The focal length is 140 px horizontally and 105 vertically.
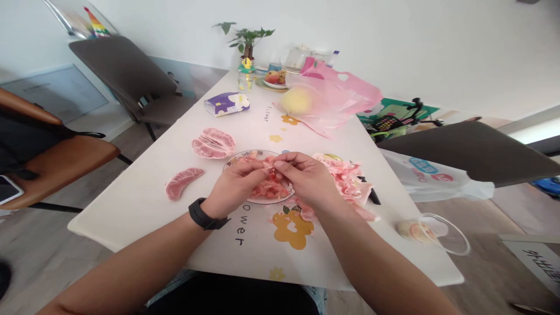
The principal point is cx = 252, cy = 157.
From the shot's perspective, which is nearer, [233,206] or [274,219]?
[233,206]

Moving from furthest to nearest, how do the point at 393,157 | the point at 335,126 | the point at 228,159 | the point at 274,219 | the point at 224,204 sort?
the point at 393,157
the point at 335,126
the point at 228,159
the point at 274,219
the point at 224,204

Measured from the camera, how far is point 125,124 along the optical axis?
1393 mm

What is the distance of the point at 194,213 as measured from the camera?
0.207 m

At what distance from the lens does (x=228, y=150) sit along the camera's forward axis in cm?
37.6

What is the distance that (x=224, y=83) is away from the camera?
0.776m

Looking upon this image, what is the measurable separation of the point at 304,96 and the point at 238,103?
25.9 cm

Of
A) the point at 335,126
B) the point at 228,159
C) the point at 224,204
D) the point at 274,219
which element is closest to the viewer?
the point at 224,204

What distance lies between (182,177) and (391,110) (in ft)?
6.088

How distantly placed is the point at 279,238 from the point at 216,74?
1.330 metres

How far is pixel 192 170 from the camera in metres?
0.350

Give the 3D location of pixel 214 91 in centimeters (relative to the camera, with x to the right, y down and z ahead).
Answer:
(-19.8, -46.3, 71.3)

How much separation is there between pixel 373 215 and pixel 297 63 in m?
1.119

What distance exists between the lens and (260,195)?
0.328 m

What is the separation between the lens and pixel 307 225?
1.018 ft

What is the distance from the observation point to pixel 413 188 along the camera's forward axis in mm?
566

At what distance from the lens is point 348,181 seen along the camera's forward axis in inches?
13.37

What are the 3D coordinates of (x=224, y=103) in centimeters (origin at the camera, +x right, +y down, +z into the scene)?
(-10.9, -28.7, 53.8)

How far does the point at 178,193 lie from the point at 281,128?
46.7 cm

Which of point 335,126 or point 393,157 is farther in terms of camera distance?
point 393,157

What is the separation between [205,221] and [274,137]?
413 mm

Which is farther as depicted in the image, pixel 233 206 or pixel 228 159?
pixel 228 159

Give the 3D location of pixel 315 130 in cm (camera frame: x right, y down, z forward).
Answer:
(25.7, -14.9, 55.3)
